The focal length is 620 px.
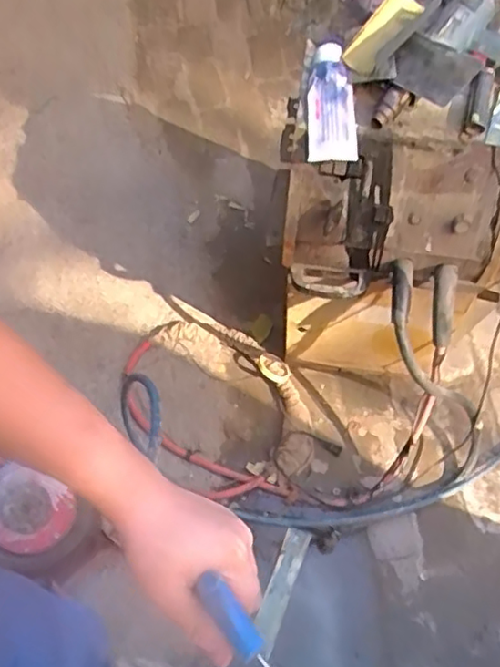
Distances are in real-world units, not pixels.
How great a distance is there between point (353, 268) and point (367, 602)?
2.391ft

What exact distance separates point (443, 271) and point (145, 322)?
825 mm

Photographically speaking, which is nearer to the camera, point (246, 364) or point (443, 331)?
point (443, 331)

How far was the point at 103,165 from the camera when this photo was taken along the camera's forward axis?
1912mm

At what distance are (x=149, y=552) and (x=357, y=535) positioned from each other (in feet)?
3.47

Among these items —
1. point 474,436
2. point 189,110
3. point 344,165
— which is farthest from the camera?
point 189,110

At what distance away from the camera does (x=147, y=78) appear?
215.8 cm

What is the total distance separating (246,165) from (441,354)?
3.170ft

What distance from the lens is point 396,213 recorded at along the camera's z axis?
1.06 m

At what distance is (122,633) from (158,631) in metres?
0.08

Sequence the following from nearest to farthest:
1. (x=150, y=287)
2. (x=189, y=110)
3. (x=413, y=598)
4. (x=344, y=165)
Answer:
(x=344, y=165)
(x=413, y=598)
(x=150, y=287)
(x=189, y=110)

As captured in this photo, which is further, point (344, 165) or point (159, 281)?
point (159, 281)

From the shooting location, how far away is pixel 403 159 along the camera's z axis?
1.01m

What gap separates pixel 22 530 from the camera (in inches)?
47.95

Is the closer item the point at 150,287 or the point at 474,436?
the point at 474,436

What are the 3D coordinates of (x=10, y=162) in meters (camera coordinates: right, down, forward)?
(-0.719, -0.506, 1.929)

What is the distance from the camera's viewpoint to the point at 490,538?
137.8 centimetres

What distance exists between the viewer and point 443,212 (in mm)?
1056

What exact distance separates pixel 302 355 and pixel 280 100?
0.88 m

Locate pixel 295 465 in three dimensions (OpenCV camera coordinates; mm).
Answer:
(110, 319, 1479)

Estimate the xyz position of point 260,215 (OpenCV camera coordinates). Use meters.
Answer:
(0.031, -0.334, 1.836)

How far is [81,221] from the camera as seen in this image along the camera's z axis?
1817 millimetres

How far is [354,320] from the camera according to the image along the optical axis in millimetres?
1418
